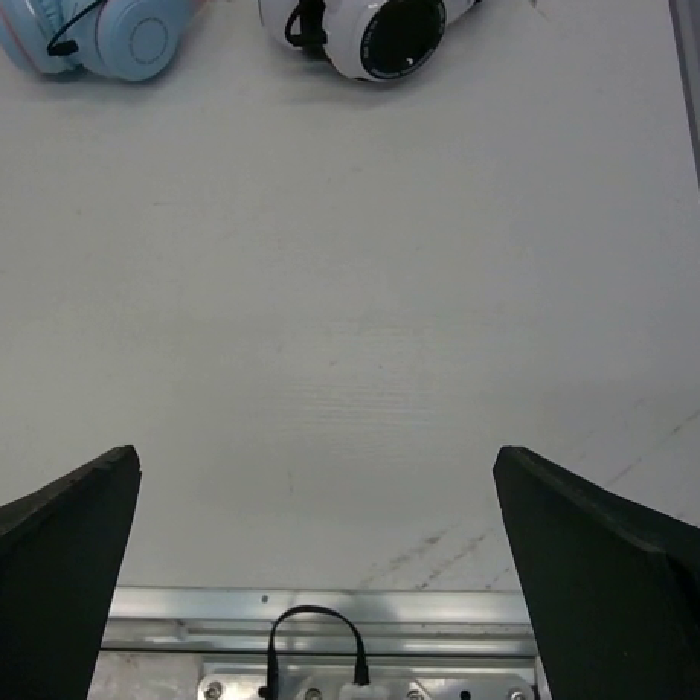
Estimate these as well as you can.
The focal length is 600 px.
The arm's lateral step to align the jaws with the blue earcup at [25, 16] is 201 mm to the left.
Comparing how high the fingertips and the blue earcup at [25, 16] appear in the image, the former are lower.
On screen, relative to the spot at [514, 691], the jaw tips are higher.
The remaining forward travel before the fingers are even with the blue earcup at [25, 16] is 374 mm.
